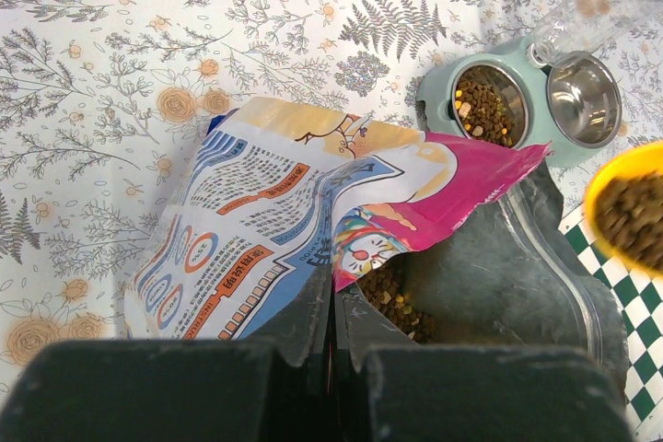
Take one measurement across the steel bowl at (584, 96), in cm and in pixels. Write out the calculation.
Real size: about 12.0 cm
Edge pixels: (572, 64), (600, 147)
Size in the image = sqrt((600 - 572)^2 + (147 - 64)^2) = 88 px
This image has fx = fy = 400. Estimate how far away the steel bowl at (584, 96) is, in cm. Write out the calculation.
Distance from the camera = focal length * real size / size in the image = 400 * 12.0 / 88 = 54.5 cm
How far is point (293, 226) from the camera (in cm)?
17.4
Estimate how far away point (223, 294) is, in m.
0.170
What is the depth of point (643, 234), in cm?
15.8
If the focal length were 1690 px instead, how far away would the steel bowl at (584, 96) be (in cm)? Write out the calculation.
Distance from the camera = focal length * real size / size in the image = 1690 * 12.0 / 88 = 230.5 cm
